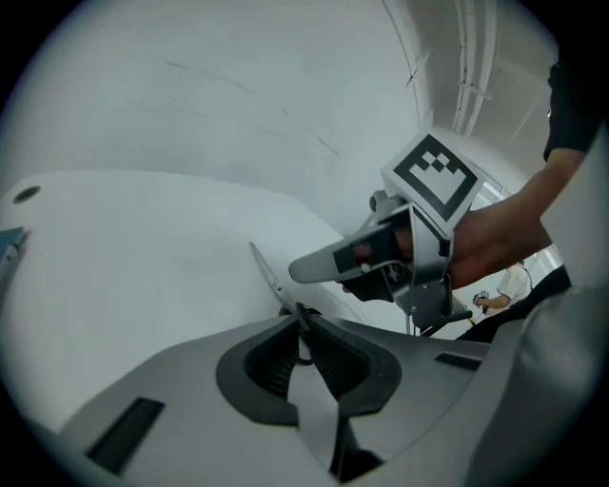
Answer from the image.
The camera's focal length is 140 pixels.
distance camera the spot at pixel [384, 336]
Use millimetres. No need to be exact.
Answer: Maybe 64 mm.
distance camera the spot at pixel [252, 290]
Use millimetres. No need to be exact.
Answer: Maybe 156 mm.
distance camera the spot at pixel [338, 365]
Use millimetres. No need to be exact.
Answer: Maybe 67 mm.
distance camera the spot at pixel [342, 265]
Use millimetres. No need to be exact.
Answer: Maybe 119 mm.
